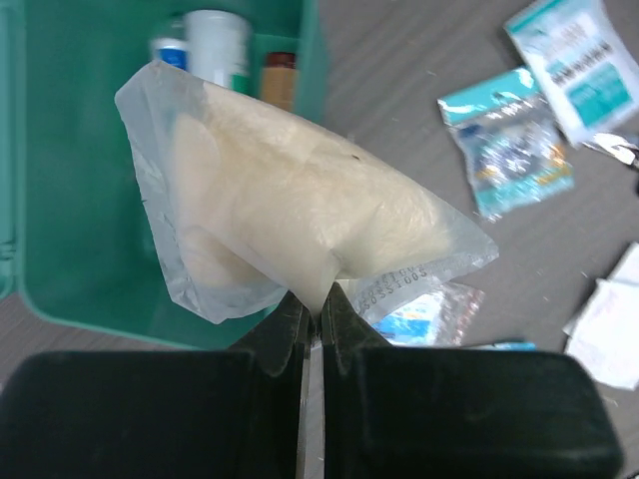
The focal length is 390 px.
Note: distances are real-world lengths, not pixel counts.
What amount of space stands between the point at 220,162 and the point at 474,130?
0.779 ft

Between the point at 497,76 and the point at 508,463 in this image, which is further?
the point at 497,76

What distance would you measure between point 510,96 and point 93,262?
33.3 cm

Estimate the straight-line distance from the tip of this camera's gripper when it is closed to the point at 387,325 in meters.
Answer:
0.199

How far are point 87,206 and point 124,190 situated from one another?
4.2cm

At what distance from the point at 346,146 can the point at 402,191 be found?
0.080 feet

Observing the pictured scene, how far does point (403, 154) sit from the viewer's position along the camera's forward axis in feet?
1.022

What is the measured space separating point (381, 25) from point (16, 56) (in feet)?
0.777

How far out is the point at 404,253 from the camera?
0.438 feet

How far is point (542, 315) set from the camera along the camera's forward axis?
322 mm

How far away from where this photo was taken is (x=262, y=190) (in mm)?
125

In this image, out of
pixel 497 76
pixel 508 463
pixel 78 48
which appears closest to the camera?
pixel 508 463

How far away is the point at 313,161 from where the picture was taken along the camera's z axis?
12.8cm

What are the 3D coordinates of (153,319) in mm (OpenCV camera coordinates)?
(-107, 51, 251)

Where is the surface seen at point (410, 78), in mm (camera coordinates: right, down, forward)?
(70, -126, 300)

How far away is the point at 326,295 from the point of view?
0.399 feet

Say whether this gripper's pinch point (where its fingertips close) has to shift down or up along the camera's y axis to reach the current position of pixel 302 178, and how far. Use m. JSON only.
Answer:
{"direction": "up", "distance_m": 0.037}

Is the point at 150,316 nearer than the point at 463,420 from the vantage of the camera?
No

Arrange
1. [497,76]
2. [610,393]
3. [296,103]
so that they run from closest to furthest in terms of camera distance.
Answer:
1. [296,103]
2. [497,76]
3. [610,393]

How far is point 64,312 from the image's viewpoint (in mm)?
240

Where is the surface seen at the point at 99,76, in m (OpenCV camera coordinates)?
(-0.149, -0.112, 0.263)

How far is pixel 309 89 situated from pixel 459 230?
0.124 m

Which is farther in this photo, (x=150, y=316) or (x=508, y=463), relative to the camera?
(x=150, y=316)

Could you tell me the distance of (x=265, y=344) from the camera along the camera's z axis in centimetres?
8.3

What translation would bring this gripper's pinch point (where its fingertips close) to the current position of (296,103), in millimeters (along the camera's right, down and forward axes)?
(-9, -86, 45)

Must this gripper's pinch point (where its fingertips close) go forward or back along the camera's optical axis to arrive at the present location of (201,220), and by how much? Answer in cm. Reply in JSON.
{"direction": "back", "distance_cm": 1.9}

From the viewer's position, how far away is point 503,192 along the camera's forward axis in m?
0.301
